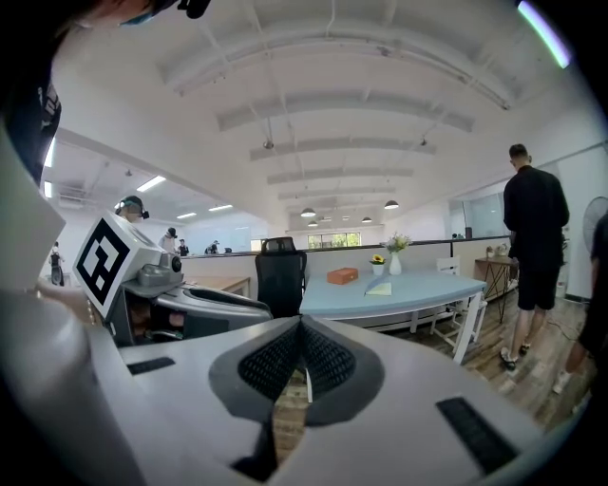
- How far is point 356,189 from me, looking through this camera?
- Its depth is about 5409 millimeters.
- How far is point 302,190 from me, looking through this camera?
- Its depth is about 5369 millimeters.
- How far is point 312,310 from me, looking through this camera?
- Its depth is about 631 millimeters.
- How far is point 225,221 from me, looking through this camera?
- Its depth is about 5386 millimeters.
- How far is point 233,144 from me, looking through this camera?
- Its depth is about 2796 millimeters.
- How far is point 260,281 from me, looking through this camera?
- Its depth is about 1306 millimeters.
